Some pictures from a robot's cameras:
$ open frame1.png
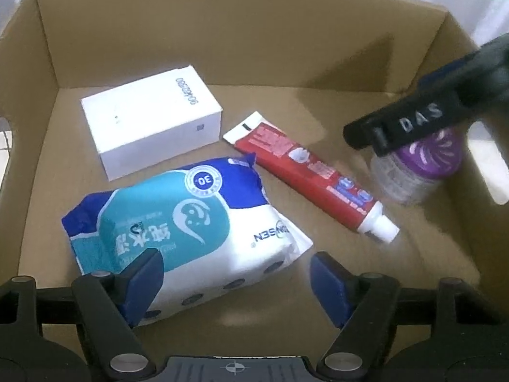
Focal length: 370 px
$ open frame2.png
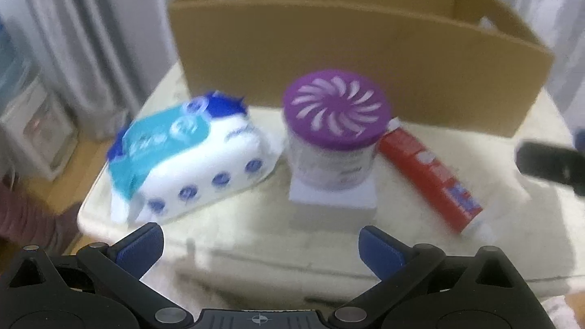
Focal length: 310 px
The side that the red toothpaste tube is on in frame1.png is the right.
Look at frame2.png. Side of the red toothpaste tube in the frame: right.
